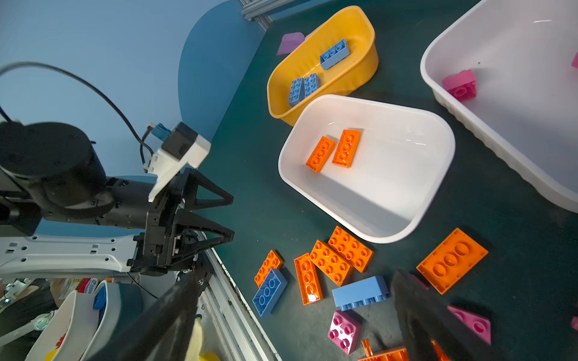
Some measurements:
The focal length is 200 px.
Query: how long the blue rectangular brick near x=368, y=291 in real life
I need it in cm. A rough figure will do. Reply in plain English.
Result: The estimated length of the blue rectangular brick near x=368, y=291 is 7 cm.
